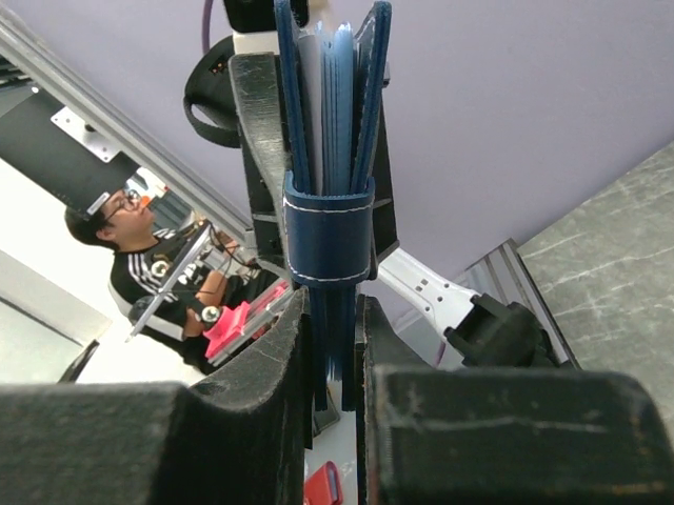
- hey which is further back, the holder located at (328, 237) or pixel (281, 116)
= pixel (281, 116)
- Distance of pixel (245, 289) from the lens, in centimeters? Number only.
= 169.3
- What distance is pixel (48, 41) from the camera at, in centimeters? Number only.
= 63.9
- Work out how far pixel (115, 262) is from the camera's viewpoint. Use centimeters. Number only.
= 158.0
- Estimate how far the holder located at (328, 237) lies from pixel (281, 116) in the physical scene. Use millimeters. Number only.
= 115
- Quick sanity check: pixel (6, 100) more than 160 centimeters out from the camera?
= Yes
